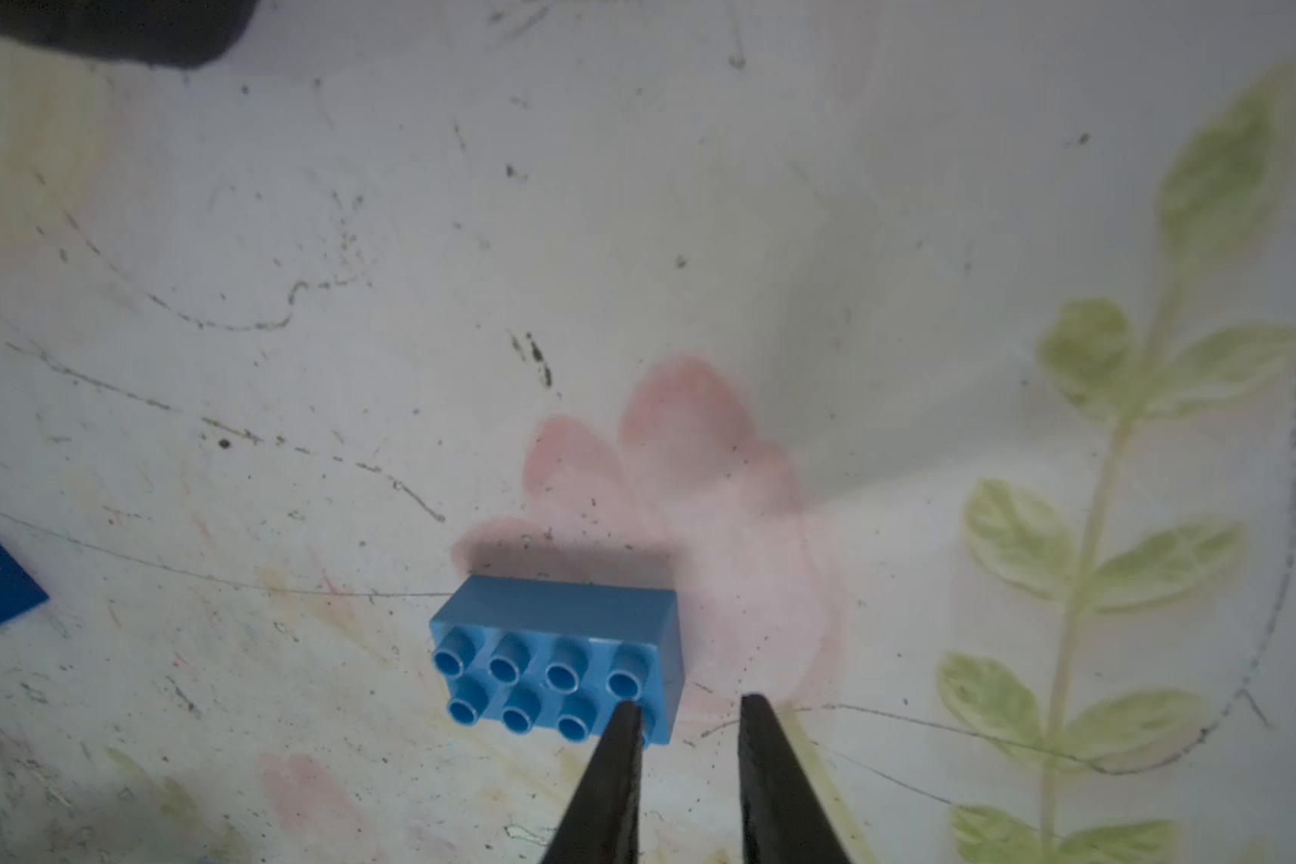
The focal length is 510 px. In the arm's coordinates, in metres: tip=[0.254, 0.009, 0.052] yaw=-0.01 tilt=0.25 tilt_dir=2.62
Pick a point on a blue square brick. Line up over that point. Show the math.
Blue square brick: at (541, 650)
Where the gripper would land: (722, 586)
Gap right in the image ≈ -0.043 m
Gap up in the image ≈ -0.011 m
Image right, in the arm's axes = (cos(yaw), sin(yaw)) = (cos(-0.01), sin(-0.01)) = (1.000, -0.010)
Image up, in the arm's axes = (-sin(yaw), cos(yaw)) = (0.010, 1.000)
Move = gap right × image right + gap up × image up = -0.043 × (1.000, -0.010) + (-0.011) × (0.010, 1.000) = (-0.043, -0.011) m
Goal = tip + move = (0.254, 0.009) + (-0.043, -0.011) = (0.211, -0.002) m
Length of the move = √((-0.043)² + (-0.011)²) = 0.044 m
Lined up to begin with (within 0.02 m)? 0.044 ≥ 0.02, so no
